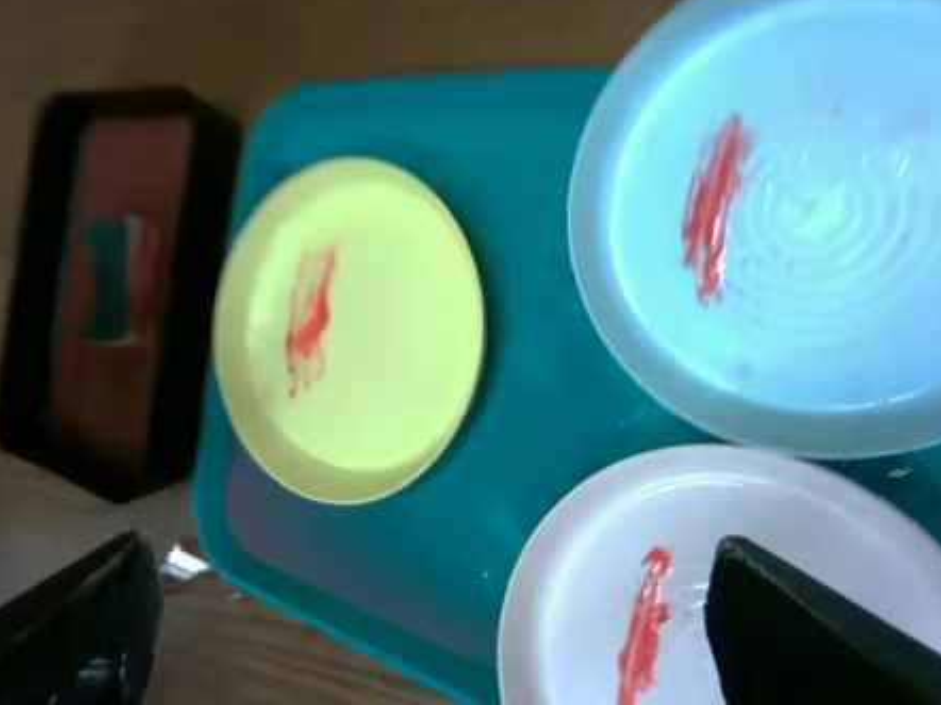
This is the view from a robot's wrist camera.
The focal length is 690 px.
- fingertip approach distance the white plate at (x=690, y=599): 13.6 centimetres.
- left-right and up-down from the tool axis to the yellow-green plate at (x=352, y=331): Left: 4.6 centimetres / down: 9.8 centimetres.
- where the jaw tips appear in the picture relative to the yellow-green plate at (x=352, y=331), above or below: Below.
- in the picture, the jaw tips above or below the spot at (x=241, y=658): Above.
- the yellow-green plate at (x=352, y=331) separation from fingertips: 30.2 centimetres.
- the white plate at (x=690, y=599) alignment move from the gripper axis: Right: 10.5 centimetres / down: 14.9 centimetres.
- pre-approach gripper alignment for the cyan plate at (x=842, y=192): Right: 15.6 centimetres / up: 0.6 centimetres.
